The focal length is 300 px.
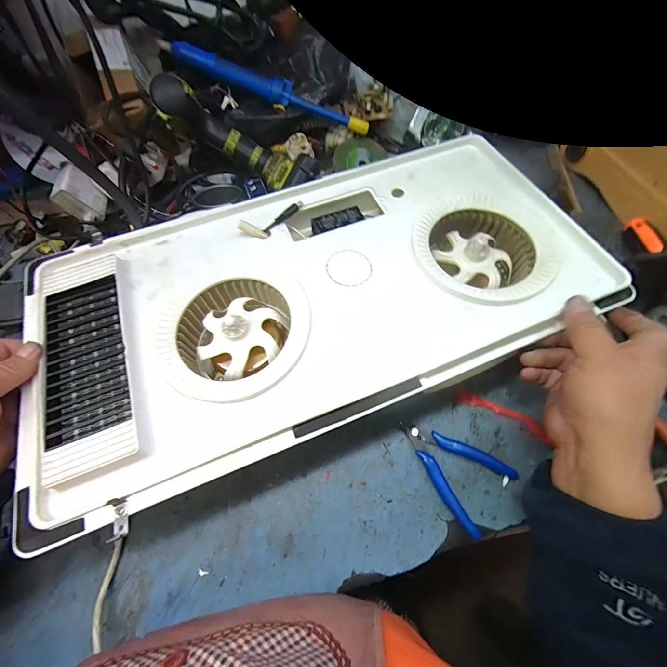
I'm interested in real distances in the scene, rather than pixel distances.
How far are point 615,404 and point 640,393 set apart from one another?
18mm

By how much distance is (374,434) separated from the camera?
0.347m

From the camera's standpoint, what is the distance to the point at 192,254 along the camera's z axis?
345 millimetres

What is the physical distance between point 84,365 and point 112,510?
0.135 metres

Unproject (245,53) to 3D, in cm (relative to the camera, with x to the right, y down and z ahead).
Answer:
(-13.8, -43.5, 46.8)

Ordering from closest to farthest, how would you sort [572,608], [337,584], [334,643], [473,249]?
1. [334,643]
2. [572,608]
3. [337,584]
4. [473,249]

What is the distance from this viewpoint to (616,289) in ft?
0.987

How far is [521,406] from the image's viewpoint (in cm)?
35.8

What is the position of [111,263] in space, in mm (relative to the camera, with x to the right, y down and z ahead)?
(-238, -75, 322)

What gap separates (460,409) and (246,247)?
315 millimetres

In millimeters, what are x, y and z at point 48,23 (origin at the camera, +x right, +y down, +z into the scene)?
(-375, -407, 395)

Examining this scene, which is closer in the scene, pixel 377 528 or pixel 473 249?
pixel 377 528

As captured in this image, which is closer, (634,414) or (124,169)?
(634,414)

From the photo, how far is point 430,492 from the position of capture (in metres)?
0.319

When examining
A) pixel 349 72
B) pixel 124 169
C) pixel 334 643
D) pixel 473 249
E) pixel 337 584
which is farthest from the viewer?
pixel 349 72

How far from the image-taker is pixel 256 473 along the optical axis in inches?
13.02

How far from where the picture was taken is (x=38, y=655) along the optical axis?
26.6 cm

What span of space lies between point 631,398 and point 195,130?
534 millimetres

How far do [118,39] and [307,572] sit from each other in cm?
72.3

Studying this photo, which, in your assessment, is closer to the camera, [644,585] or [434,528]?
[644,585]

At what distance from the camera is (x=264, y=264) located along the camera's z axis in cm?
33.6

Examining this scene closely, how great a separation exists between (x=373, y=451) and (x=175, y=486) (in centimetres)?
19.8

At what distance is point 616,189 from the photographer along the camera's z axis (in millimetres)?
479
